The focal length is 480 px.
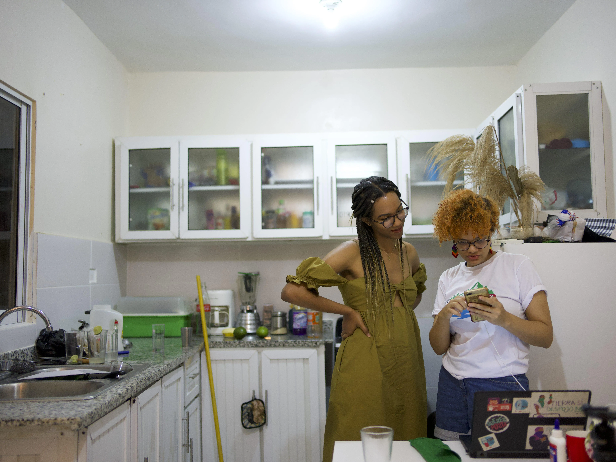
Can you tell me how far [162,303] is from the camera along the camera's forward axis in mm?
2980

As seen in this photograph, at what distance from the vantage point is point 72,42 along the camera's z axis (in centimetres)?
259

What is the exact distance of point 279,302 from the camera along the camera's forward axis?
10.7ft

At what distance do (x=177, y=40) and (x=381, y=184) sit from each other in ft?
6.03

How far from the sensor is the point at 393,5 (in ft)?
8.20

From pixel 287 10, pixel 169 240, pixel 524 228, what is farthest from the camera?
pixel 169 240

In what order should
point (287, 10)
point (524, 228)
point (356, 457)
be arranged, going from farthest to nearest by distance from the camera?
point (287, 10), point (524, 228), point (356, 457)

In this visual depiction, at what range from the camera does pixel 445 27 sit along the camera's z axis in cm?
273

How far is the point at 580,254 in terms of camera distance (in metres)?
1.87

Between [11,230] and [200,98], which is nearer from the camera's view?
[11,230]

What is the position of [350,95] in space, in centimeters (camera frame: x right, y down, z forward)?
(30, -94, 331)

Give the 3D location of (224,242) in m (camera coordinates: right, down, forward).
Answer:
(-0.54, 0.07, 3.10)

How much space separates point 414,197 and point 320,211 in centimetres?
59

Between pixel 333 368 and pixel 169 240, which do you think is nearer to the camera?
pixel 333 368

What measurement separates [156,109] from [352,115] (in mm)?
1364

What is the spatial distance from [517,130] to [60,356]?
7.61ft

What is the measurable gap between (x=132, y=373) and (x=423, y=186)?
1.96 metres

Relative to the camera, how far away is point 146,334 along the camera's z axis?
2908mm

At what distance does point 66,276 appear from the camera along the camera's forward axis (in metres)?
2.47

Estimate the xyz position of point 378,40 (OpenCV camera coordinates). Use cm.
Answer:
(43, -116, 289)

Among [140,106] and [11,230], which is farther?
[140,106]

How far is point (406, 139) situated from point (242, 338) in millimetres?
1559

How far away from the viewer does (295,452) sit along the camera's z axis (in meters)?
2.62
